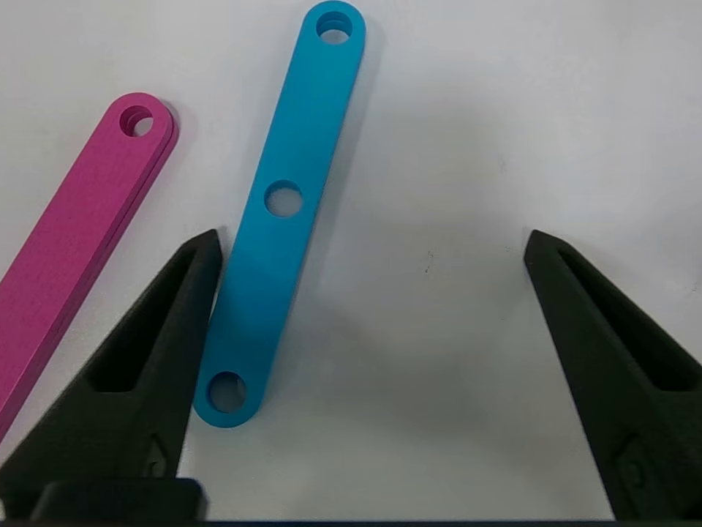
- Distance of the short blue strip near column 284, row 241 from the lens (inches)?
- 4.8 in
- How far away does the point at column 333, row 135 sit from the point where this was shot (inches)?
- 5.0 in
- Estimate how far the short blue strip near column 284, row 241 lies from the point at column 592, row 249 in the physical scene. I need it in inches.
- 3.3 in
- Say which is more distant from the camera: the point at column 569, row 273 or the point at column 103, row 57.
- The point at column 103, row 57
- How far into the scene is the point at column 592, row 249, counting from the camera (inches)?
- 5.2 in
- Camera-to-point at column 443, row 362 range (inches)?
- 5.0 in
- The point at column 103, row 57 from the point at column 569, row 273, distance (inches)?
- 5.5 in
